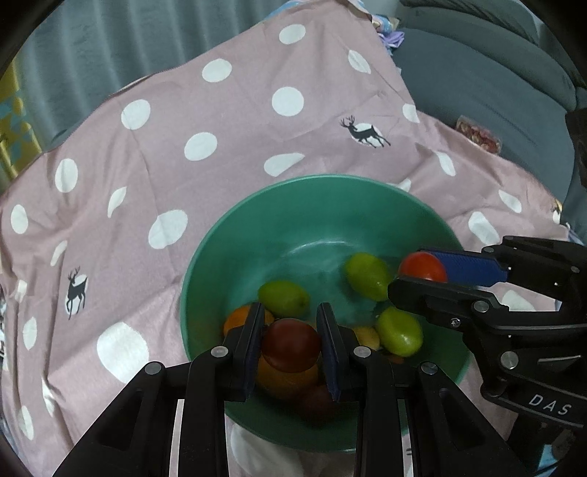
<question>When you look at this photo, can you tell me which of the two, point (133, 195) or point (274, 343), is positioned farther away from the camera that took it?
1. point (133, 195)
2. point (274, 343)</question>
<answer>1</answer>
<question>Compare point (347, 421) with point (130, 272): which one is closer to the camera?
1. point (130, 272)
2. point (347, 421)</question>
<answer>2</answer>
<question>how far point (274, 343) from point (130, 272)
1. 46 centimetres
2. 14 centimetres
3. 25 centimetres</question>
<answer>3</answer>
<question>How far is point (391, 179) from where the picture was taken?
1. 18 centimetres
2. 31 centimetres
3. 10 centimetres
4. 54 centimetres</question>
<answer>2</answer>
